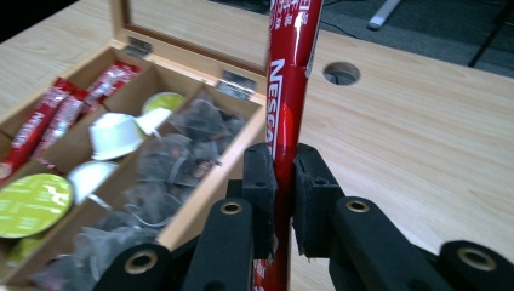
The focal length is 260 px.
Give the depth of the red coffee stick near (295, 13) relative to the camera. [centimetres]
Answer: 7.9
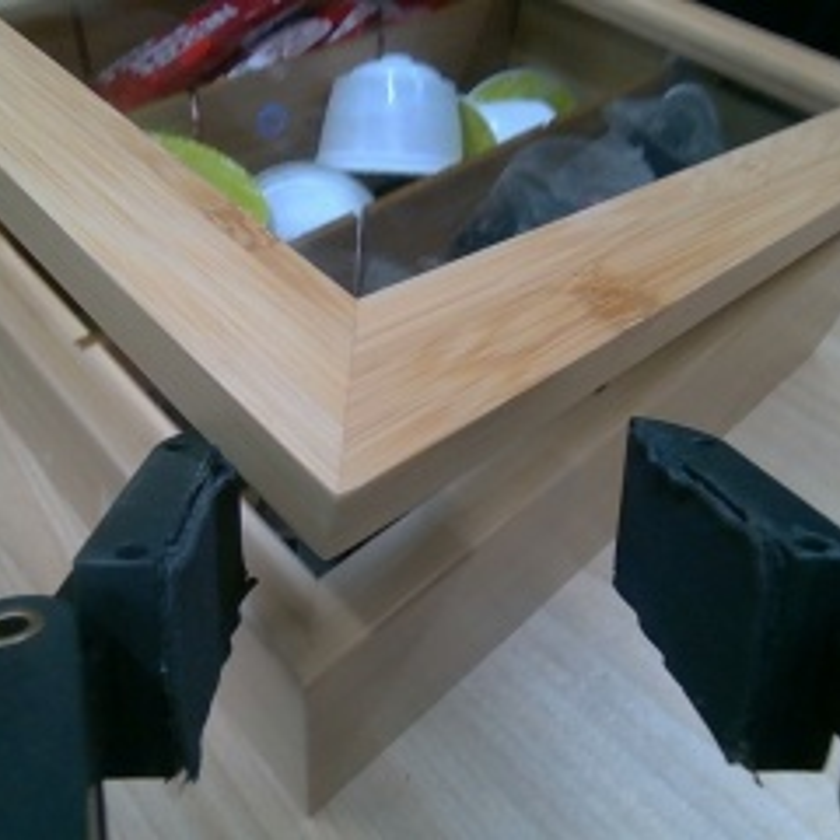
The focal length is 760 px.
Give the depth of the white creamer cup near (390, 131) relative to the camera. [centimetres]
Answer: 21.9
